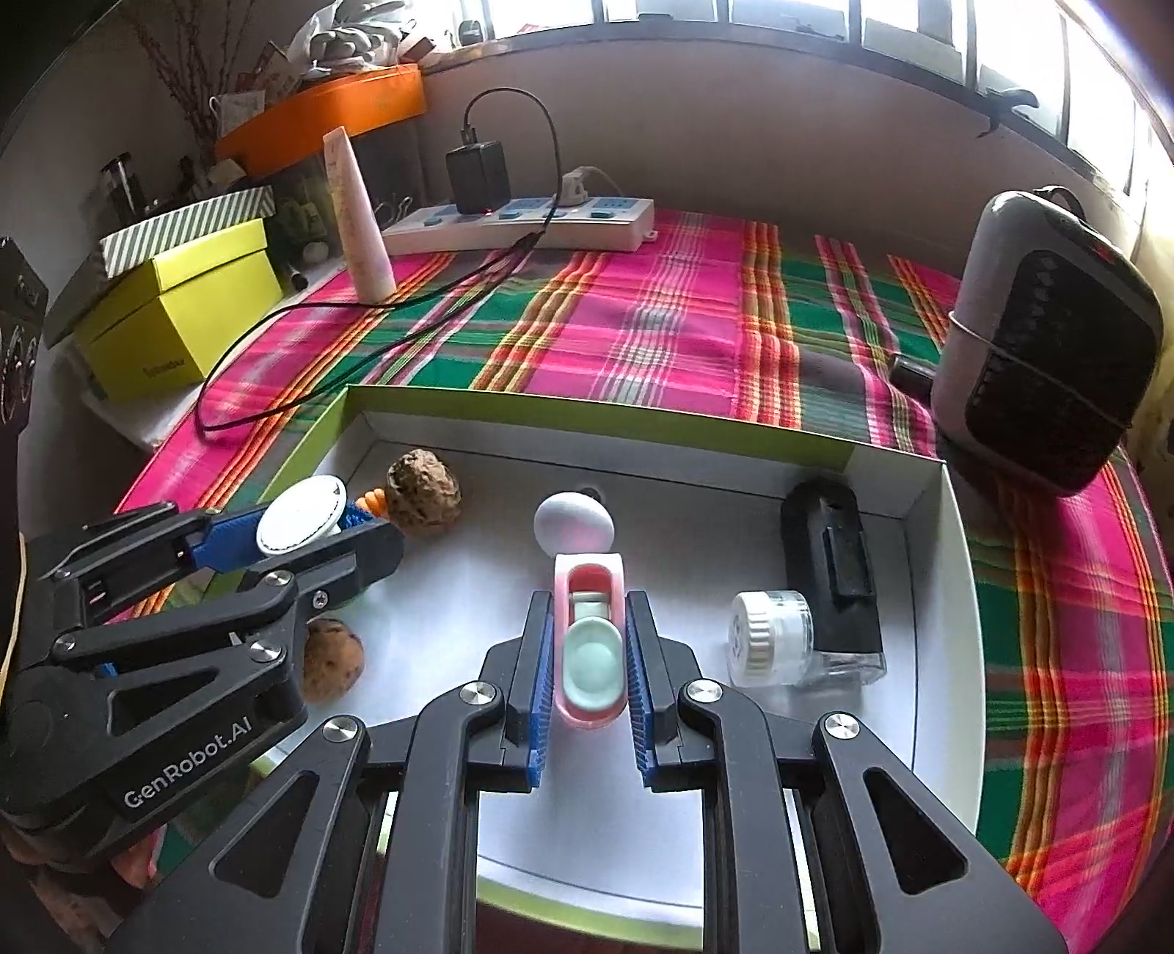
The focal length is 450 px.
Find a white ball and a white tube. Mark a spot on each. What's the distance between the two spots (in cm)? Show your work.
White ball: at (569, 521), depth ≈ 13.7 cm
White tube: at (365, 253), depth ≈ 27.3 cm
Difference across the image ≈ 24.3 cm
Depth difference = 27.3 − 13.7 = 13.6 cm
Straight-line distance = √(difference across the image² + depth difference²) = √(24.3² + 13.6²) = 27.8 cm
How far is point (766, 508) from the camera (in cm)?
15.7
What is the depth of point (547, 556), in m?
0.155
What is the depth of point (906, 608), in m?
0.125
